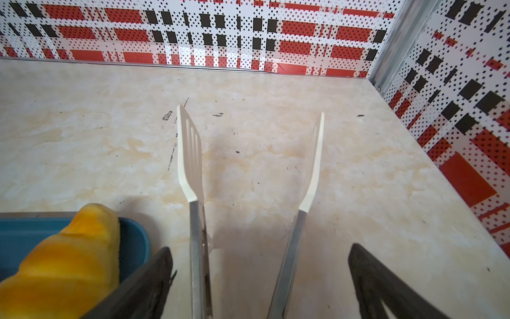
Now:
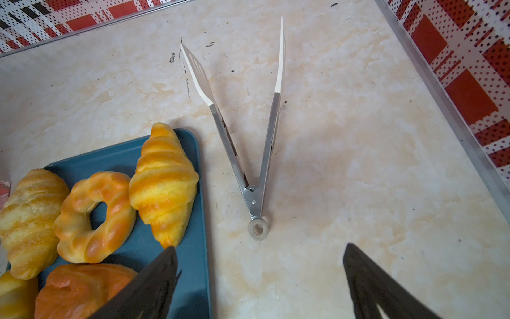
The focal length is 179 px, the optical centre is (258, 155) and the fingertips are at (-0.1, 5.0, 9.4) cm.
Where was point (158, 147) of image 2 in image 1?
[58, 266]
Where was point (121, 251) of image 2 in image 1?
out of view
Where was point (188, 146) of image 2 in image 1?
[132, 256]
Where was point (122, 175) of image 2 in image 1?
out of view
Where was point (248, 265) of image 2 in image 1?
out of view
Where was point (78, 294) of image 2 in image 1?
out of view
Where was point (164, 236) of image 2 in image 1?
out of view
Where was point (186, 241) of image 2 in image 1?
out of view
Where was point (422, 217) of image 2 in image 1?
out of view
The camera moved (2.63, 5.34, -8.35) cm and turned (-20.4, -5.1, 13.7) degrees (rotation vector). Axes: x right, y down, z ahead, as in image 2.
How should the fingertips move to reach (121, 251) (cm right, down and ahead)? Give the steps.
In image 1: out of view, so can't triangulate
Depth by eye ≈ 22.2 cm
Right of the camera ≈ -17.1 cm
Down from the camera ≈ 11.1 cm
From the fingertips = (right, down, depth) − fingertips = (-17.1, 11.1, 22.2) − (-0.1, 5.0, 9.4) = (-17.0, 6.1, 12.8) cm
Between the fingers? no
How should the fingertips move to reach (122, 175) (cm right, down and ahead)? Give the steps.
In image 1: out of view, so can't triangulate
Depth by eye ≈ 23.7 cm
Right of the camera ≈ -18.1 cm
Down from the camera ≈ 2.5 cm
From the fingertips = (right, down, depth) − fingertips = (-18.1, 2.5, 23.7) − (-0.1, 5.0, 9.4) = (-18.0, -2.5, 14.3) cm
Between the fingers? no
